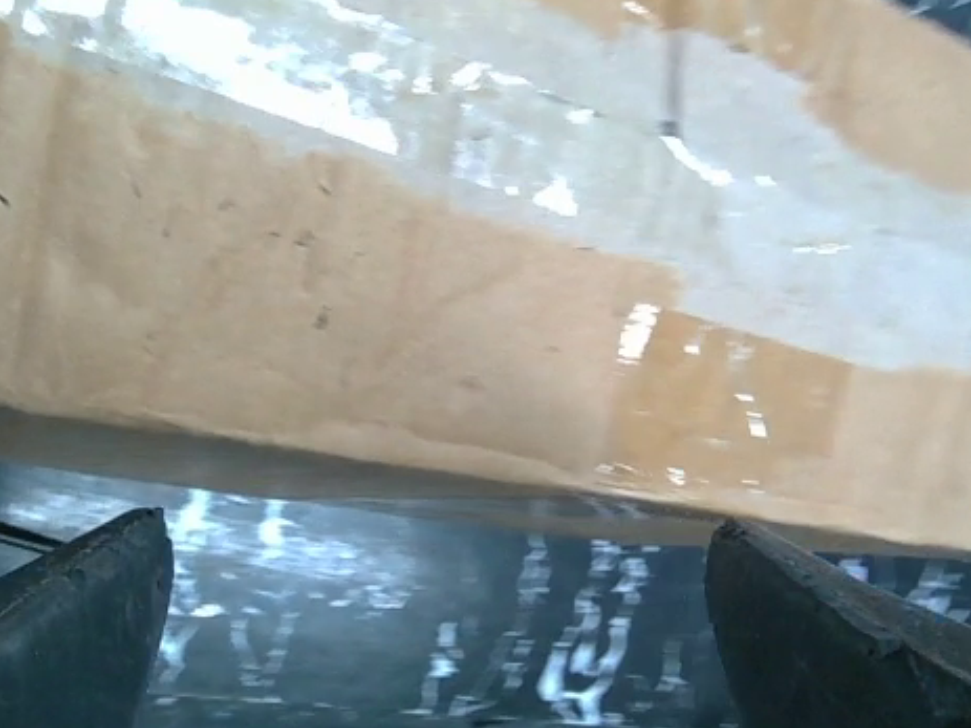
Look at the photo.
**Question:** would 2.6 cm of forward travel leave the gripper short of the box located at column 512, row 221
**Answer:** yep

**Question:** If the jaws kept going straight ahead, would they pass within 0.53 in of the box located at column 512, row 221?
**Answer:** nope

